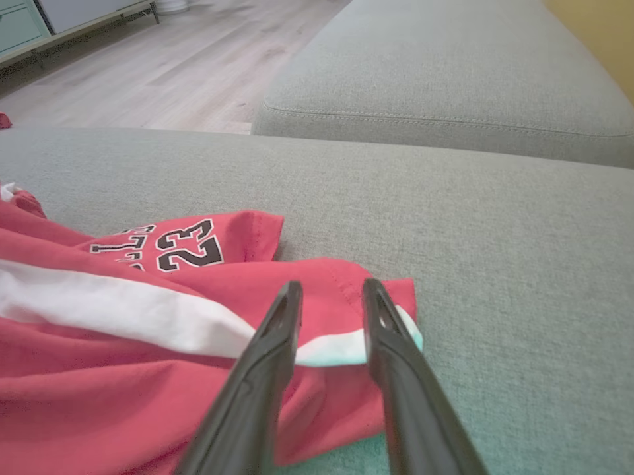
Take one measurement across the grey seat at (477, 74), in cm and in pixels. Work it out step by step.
Actual size ≈ 49.6 cm
Endpoints: (294, 58), (618, 87)
Size in pixels = √((618 − 294)² + (87 − 58)²) = 325 px
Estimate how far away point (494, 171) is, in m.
0.266
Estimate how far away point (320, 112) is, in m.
0.452
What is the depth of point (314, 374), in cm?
12.7
